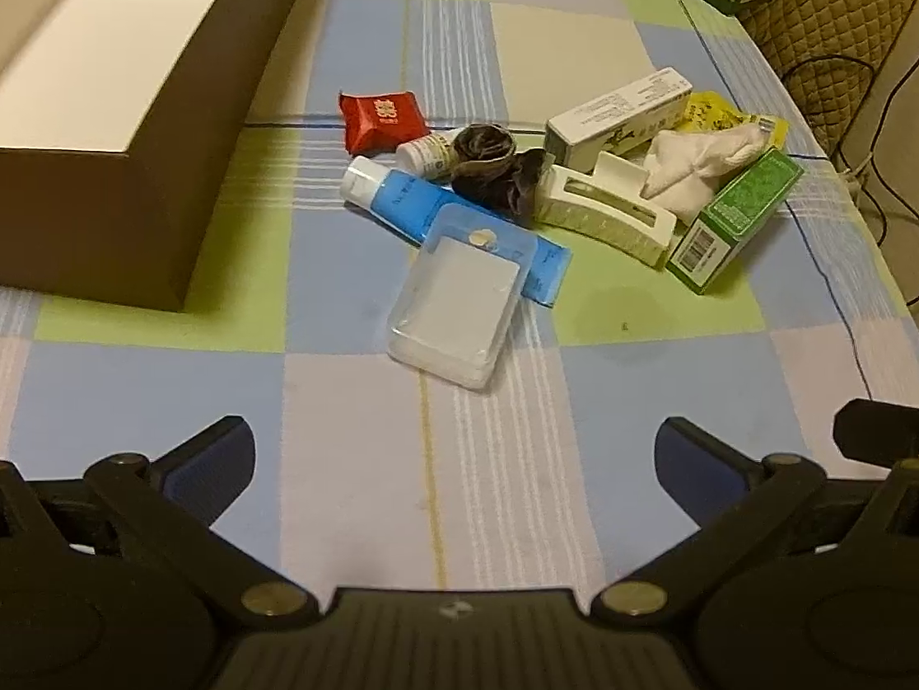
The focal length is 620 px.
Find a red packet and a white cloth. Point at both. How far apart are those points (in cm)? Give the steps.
Red packet: pixel (380, 124), depth: about 38.5 cm
White cloth: pixel (687, 165), depth: about 36.9 cm
Gap across the image: about 19.8 cm
Depth gap = 38.5 - 36.9 = 1.6 cm
Straight-line distance = sqrt(gap across the image^2 + depth gap^2) = sqrt(19.8^2 + 1.6^2) = 19.9 cm
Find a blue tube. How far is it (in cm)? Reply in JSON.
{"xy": [398, 198], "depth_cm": 34.8}
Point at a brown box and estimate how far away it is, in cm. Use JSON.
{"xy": [47, 120], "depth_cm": 36.6}
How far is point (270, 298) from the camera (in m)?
0.320
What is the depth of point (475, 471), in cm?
28.3
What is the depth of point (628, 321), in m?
0.349
